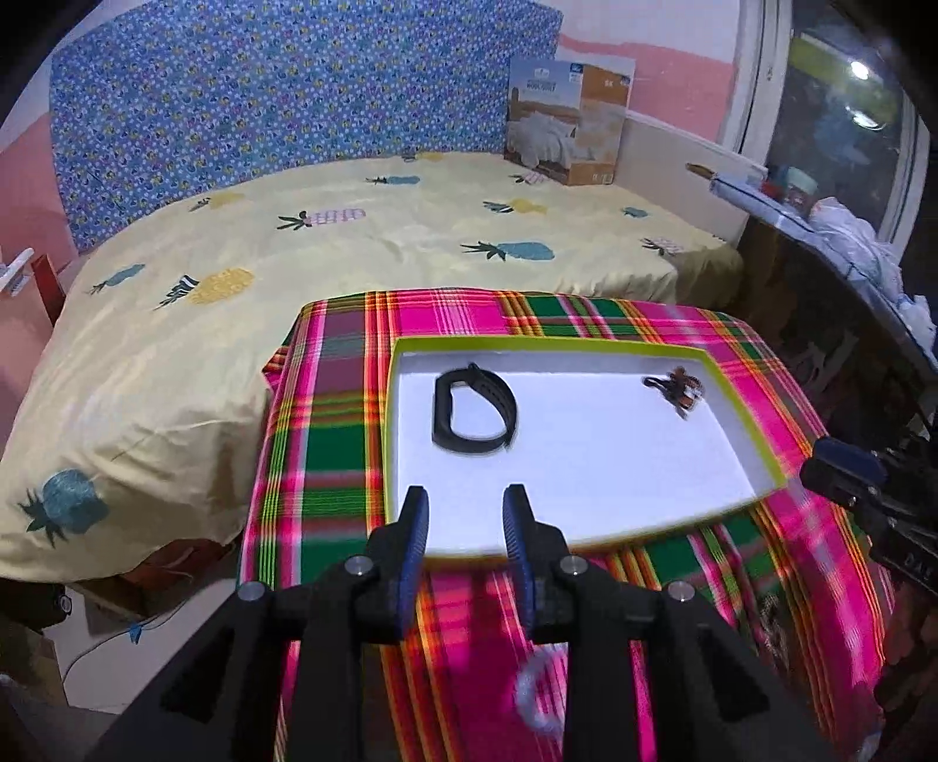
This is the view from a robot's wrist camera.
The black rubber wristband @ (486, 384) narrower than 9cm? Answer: yes
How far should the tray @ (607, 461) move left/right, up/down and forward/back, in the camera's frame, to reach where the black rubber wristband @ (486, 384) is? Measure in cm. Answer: 8.1cm to the left, 5.2cm up, 2.0cm forward
